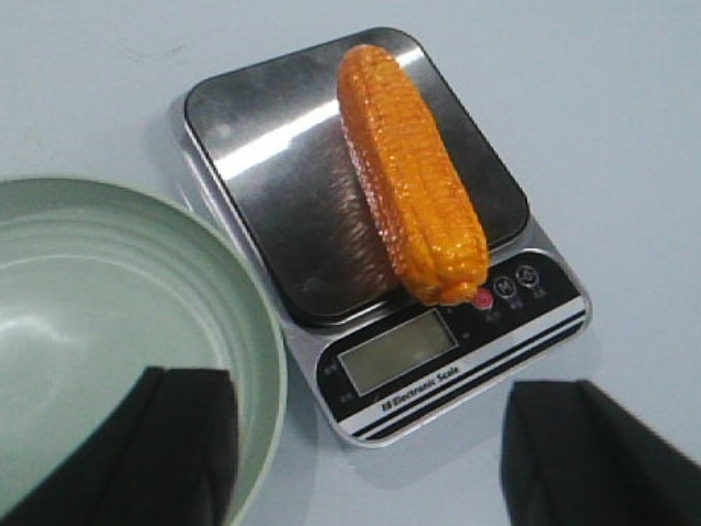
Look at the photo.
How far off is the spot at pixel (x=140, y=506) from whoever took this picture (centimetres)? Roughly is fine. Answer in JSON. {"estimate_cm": 8}
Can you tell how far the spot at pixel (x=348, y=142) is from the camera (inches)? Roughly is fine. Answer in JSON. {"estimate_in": 14}
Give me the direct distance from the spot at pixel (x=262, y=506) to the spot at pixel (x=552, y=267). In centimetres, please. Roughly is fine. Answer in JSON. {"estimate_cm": 18}
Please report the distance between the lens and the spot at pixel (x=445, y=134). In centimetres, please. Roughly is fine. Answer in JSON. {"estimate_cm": 38}
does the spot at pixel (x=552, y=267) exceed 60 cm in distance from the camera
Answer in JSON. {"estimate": false}
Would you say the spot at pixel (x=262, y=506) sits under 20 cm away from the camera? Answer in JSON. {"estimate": false}
